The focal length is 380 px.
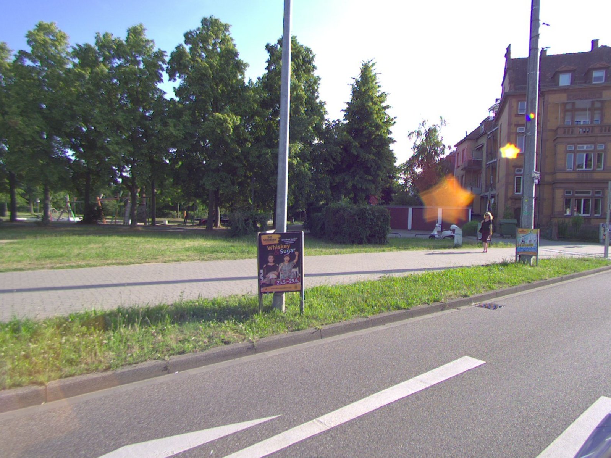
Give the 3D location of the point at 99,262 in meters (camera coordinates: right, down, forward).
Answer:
(-4.97, 0.78, 9.34)

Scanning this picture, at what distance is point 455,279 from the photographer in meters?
8.75

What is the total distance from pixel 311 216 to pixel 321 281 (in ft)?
57.4

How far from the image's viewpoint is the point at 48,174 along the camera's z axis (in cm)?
2110

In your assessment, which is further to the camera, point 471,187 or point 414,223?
point 471,187

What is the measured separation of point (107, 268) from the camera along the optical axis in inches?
336

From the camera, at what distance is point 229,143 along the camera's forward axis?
22.8 meters

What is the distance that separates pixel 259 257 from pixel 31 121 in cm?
2110

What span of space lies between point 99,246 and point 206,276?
703cm

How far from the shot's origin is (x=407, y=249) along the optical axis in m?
15.4

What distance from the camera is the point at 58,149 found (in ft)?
72.1

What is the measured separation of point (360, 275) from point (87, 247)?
29.9 feet

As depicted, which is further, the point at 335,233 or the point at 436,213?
the point at 436,213

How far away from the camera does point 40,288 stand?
21.2 feet

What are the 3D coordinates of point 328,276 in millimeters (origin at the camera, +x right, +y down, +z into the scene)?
(535, 1047, 8605)

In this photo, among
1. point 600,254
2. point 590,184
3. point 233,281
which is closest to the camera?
point 233,281

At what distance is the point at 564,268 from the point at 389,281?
7.00 meters

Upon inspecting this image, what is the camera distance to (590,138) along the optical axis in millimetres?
30708

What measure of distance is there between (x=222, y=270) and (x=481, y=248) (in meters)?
13.1

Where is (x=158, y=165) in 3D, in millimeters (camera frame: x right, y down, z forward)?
(-9275, -3841, 24218)

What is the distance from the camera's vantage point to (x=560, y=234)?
28.0 meters

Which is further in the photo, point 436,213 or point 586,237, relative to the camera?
point 436,213

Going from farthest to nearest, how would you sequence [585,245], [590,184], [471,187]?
1. [471,187]
2. [590,184]
3. [585,245]
